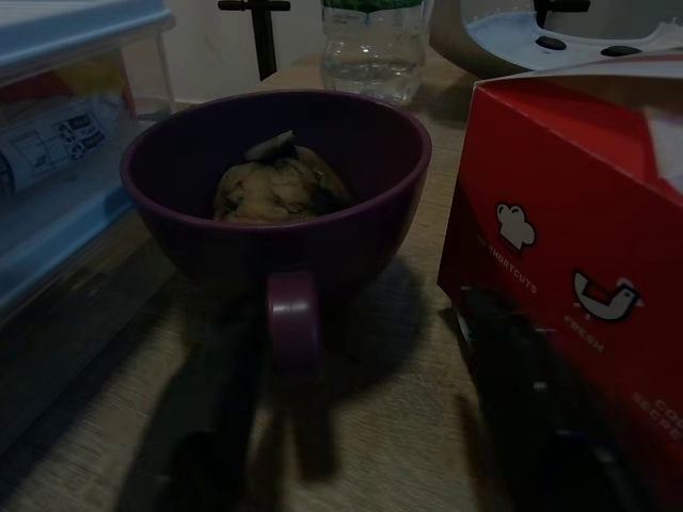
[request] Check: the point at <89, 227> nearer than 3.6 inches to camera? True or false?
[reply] false
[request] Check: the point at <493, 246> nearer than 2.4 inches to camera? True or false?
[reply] false
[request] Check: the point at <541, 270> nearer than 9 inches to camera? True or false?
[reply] true
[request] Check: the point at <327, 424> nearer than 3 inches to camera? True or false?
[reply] false
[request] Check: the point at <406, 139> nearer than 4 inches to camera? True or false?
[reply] false
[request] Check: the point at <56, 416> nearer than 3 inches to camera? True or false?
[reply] false
